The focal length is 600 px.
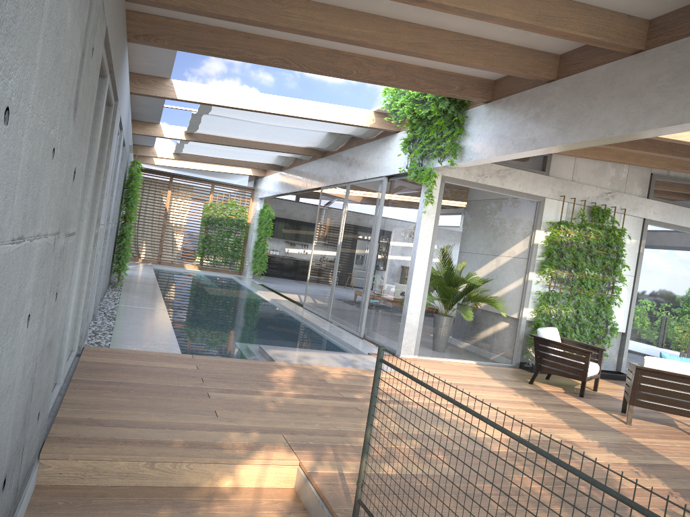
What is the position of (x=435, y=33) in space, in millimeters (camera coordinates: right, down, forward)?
(850, -2114, 5605)

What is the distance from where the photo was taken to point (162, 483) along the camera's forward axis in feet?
11.6

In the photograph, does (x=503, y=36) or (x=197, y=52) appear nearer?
(x=503, y=36)

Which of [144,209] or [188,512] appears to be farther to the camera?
[144,209]

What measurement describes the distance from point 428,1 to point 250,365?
4.00 meters

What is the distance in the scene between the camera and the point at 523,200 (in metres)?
9.07

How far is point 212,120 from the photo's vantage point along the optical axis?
443 inches

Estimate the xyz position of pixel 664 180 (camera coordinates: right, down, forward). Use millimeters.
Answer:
(5312, -1296, 9949)

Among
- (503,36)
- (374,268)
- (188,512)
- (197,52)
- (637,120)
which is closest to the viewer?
(188,512)

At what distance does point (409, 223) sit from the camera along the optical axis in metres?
9.04

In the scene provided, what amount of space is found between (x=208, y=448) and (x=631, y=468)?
3.34 m

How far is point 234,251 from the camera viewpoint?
68.8 feet

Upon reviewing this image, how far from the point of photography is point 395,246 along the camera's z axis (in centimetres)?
939

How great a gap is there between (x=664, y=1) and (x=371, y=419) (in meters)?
4.00

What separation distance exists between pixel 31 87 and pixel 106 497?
2453 millimetres

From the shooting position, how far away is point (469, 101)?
25.2 feet

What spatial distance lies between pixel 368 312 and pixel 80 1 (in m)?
8.06

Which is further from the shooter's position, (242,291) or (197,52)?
(242,291)

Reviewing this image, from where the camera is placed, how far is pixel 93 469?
340cm

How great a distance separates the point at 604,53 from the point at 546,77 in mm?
659

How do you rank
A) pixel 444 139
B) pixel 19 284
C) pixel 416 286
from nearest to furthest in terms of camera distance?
pixel 19 284 → pixel 444 139 → pixel 416 286

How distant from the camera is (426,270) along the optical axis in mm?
8529

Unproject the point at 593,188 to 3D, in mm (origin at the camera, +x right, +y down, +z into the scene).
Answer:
(3910, -1109, 9410)
